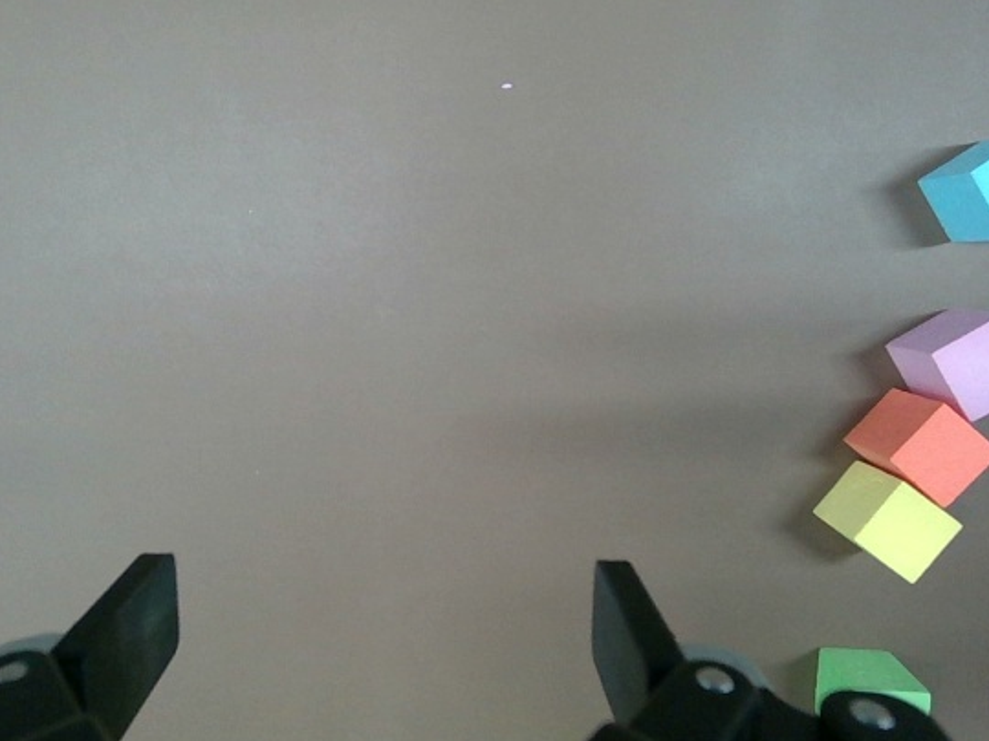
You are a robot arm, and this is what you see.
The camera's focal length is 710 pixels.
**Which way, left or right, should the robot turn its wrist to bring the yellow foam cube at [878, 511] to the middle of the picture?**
right

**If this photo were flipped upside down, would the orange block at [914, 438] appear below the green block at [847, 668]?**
yes

